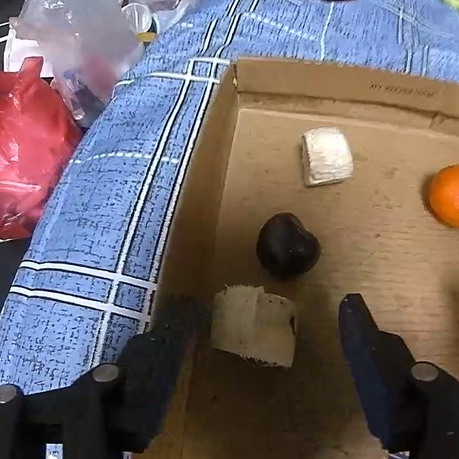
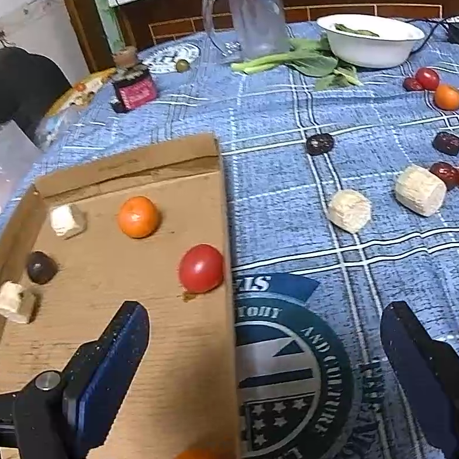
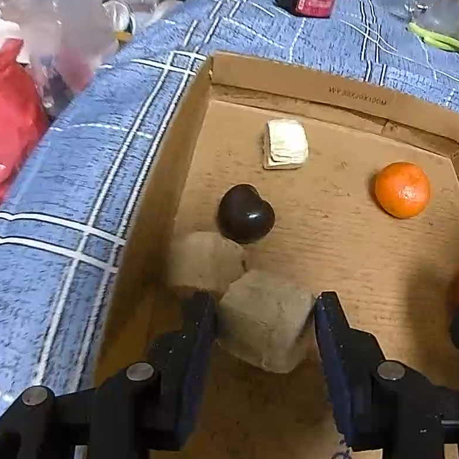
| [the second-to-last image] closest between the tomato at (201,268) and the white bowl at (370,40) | tomato |
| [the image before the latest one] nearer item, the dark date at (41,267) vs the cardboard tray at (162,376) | cardboard tray |
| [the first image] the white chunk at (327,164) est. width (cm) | 2.4 |
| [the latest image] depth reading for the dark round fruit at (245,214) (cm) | 16.3 |
